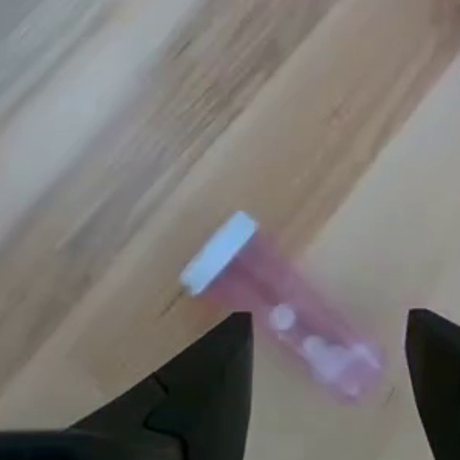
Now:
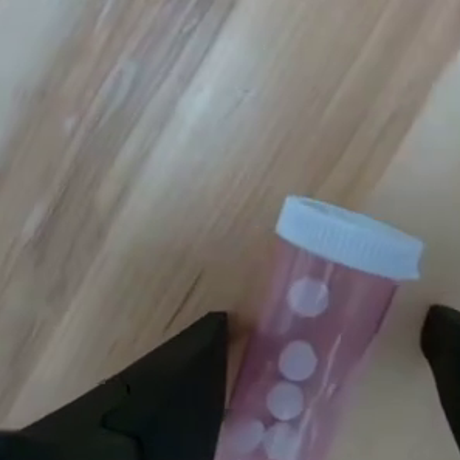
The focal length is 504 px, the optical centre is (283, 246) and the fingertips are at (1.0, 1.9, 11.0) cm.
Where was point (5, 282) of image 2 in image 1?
[40, 269]
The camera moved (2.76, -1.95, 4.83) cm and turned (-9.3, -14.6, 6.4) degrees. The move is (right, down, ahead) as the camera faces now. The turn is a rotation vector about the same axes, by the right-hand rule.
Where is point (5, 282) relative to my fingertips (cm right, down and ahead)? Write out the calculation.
Match in image 1: (40, 269)
Lens distortion: small
With the camera's turn undone = (40, 269) rotated by (9.3, 14.6, -6.4) degrees = (183, 206)
Disparity in x = 183 - 5 = 178 px
Pixels from centre = 183 - 283 = -100 px
Depth = (focal length * move right - pixels from centre * move ahead) / disparity = (504 * 2.76 - (-100) * 4.83) / 178 = (1391.04 - (-483)) / 178 = 1874.04 / 178 = 10.5 cm
Right of the camera = (x - centre x) * depth / focal length = (5 - 283) * 10.5 / 504 = -5.8 cm
Down from the camera = (y - centre y) * depth / focal length = (282 - 246) * 10.5 / 504 = 0.8 cm
Offset = (right, down, depth) - fingertips = (-5.8, 0.8, 10.5) - (1.0, 1.9, 11.0) = (-6.8, -1.1, -0.5) cm
Is that point where the fingertips would close? no
